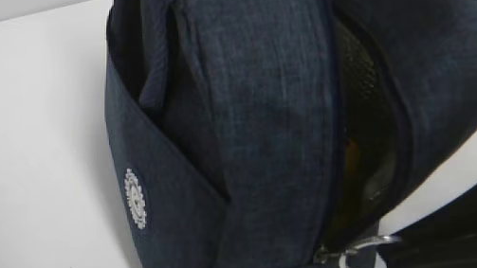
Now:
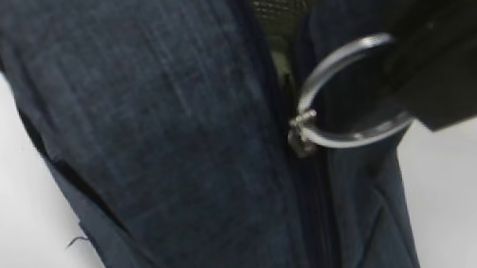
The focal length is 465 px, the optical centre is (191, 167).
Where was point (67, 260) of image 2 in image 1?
[88, 202]
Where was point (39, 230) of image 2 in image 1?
[64, 172]
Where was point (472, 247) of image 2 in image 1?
out of view
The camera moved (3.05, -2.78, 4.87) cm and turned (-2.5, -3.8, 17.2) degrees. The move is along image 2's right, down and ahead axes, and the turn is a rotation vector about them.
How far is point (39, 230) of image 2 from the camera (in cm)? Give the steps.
Same point in image 1: (64, 172)
Lens distortion: small
Corrected for the turn = (64, 172) rotated by (2.5, 3.8, -17.2) degrees = (100, 184)
Shift in x = 100 − 39 = 61 px
Pixels from centre = 100 − 191 = -91 px
Depth = (focal length × move right − pixels from centre × move ahead) ÷ shift = (465 × 3.05 − (-91) × 4.87) ÷ 61 = (1418.25 − (-443.17)) ÷ 61 = 1861.42 ÷ 61 = 30.5 cm
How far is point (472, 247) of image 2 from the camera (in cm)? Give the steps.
Same point in image 1: out of view, so can't triangulate
Estimated depth ≈ 24.2 cm
